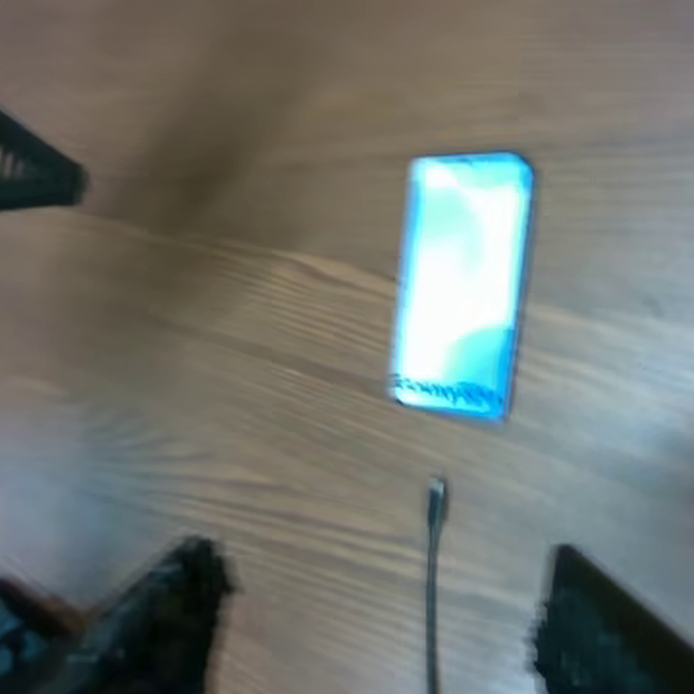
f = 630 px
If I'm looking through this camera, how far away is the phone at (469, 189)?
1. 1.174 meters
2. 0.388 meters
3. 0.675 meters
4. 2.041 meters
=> 2.
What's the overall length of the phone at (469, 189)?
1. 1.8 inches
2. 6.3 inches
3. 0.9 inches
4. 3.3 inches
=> 2.
